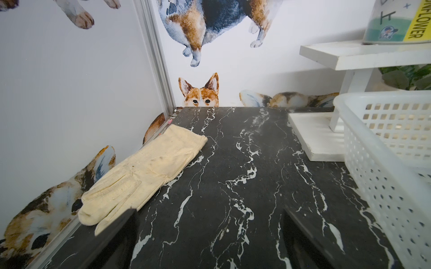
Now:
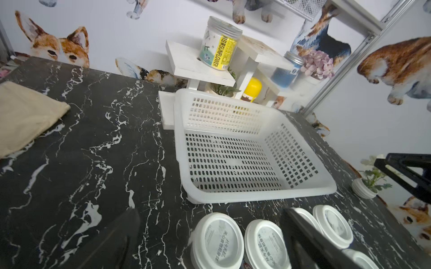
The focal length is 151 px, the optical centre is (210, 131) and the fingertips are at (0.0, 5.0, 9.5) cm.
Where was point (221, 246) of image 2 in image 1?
out of view
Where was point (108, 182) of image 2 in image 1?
[251, 234]
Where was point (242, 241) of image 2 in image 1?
out of view
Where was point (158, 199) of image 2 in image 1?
out of view
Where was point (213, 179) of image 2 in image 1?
out of view
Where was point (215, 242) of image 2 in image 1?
out of view
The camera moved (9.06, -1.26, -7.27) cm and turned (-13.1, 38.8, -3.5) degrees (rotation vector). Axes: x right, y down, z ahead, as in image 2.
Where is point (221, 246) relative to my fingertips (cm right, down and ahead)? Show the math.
Match in image 1: out of view, so can't triangulate
Estimated depth ≈ 20.3 cm
Right of the camera ≈ 1.5 cm
Down from the camera ≈ 14.5 cm
From the fingertips = (right, down, depth) − fingertips = (1.5, 14.5, 20.3) − (0.0, 5.0, 9.5) = (1.5, 9.5, 10.8) cm
Between the fingers? no
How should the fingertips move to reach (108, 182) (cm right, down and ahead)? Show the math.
Match in image 1: (251, 234)
Lens distortion: small
Corrected for the turn = (251, 234) rotated by (13.1, -38.8, 3.5) degrees = (140, 192)
Parallax in x = 140 − 108 = 32 px
Pixels from centre = 140 − 210 = -70 px
Depth = (focal length × move right − pixels from centre × move ahead) / parallax = (151 × 9.06 − (-70) × (-7.27)) / 32 = (1368.06 − 508.9) / 32 = 859.16 / 32 = 26.8 cm
Right of the camera ≈ -18.1 cm
Down from the camera ≈ 8.5 cm
From the fingertips = (right, down, depth) − fingertips = (-18.1, 8.5, 26.8) − (0.0, 5.0, 9.5) = (-18.1, 3.5, 17.3) cm
Between the fingers? no
